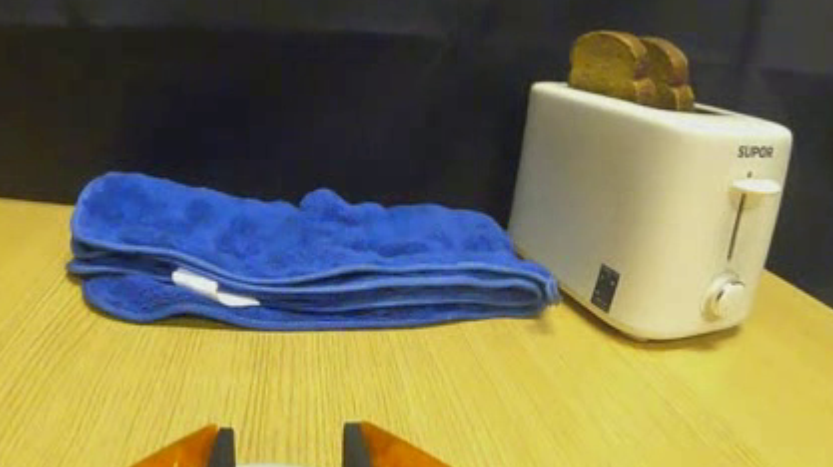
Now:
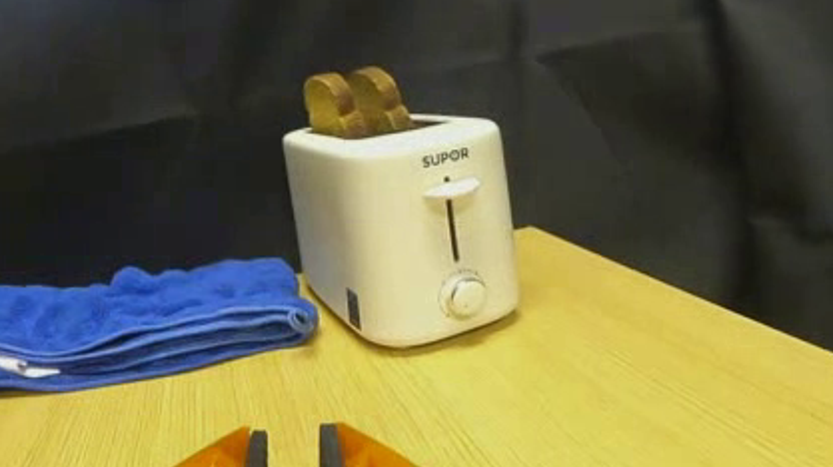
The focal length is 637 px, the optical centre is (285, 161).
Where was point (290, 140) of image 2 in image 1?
[546, 92]
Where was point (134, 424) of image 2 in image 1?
[370, 382]
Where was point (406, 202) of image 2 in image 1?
[712, 188]
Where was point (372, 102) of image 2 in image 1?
[662, 74]
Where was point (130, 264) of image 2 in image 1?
[326, 187]
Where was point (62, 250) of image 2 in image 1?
[250, 158]
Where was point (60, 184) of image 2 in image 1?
[272, 84]
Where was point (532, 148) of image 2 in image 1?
hidden
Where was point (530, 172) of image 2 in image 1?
hidden
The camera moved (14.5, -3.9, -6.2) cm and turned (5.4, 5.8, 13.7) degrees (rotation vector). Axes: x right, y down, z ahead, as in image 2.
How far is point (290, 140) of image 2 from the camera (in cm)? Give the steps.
Match in image 1: (546, 92)
Lens distortion: too large to triangulate
Depth by eye ≈ 57.8 cm
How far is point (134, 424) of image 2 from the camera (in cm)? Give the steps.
Match in image 1: (370, 382)
Lens distortion: too large to triangulate
Depth by eye ≈ 37.1 cm
